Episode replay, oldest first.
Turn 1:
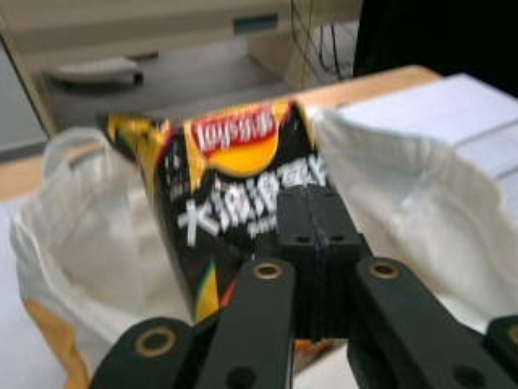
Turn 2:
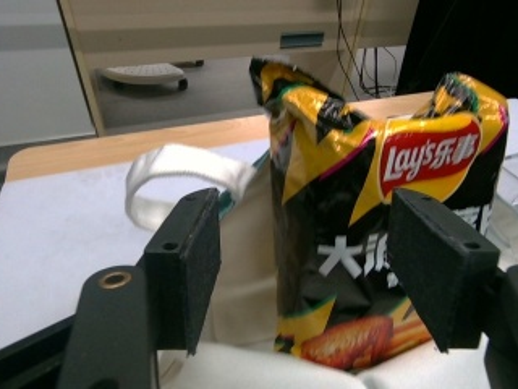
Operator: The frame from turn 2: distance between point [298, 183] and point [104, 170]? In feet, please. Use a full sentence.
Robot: The distance of point [298, 183] from point [104, 170] is about 1.0ft.
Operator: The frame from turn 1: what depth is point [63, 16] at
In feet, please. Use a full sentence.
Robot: The camera is separated from point [63, 16] by 3.8ft.
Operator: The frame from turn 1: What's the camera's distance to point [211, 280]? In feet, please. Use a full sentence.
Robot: The distance between the camera and point [211, 280] comes out to 0.7ft.
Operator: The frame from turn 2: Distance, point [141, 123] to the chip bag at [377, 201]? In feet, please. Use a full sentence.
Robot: distance from point [141, 123] to the chip bag at [377, 201] is roughly 5.3ft
